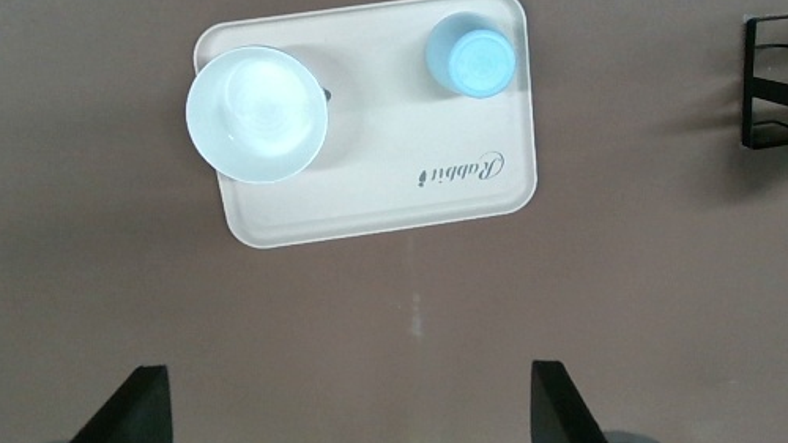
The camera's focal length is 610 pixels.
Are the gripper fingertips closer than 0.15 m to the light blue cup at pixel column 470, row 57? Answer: Nope
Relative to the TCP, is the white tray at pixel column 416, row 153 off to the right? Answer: Yep
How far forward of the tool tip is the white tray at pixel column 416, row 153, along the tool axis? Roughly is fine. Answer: Looks like 44 cm.
